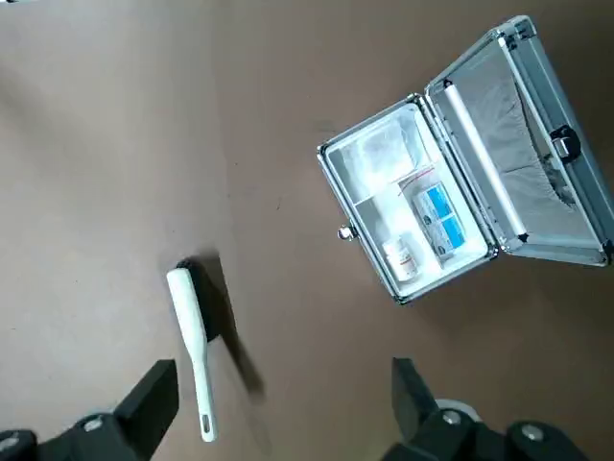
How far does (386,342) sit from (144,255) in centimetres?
44.5

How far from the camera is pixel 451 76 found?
46.1cm

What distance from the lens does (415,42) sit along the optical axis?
1.941ft

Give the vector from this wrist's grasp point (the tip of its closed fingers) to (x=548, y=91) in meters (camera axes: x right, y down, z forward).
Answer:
(0.230, -0.184, 0.185)

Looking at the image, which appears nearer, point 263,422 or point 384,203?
point 384,203

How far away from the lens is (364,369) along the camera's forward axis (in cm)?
64.8

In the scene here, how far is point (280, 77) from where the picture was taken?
0.604 meters

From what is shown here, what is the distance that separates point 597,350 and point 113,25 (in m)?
0.977

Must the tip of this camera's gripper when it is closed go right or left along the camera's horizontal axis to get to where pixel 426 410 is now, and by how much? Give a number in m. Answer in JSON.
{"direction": "right", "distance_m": 0.042}

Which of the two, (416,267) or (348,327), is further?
(348,327)

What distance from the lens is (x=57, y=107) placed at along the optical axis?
0.620 m

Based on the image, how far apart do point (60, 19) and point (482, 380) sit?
93.4cm

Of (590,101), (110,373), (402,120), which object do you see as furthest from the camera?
(110,373)

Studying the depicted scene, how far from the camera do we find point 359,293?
63.5cm

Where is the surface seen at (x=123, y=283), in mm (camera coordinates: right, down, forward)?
(-324, 91, 648)

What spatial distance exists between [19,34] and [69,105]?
0.135m

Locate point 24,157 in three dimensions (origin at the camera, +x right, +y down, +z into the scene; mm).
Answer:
(-486, -127, 630)

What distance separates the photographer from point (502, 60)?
361mm

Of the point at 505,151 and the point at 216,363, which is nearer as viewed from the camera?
the point at 505,151

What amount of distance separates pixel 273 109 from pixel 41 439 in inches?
28.72

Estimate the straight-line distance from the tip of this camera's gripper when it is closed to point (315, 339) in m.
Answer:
0.508

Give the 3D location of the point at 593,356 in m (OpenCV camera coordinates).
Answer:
(0.488, 0.213, 0.631)

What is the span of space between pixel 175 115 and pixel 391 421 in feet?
2.122

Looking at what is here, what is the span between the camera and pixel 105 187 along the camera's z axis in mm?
631

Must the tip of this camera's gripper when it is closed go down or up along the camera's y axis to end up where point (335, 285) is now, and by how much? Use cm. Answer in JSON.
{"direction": "down", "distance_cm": 3.7}

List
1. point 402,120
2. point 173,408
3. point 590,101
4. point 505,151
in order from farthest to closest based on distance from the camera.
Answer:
point 590,101 → point 402,120 → point 505,151 → point 173,408

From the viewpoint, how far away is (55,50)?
2.003 ft
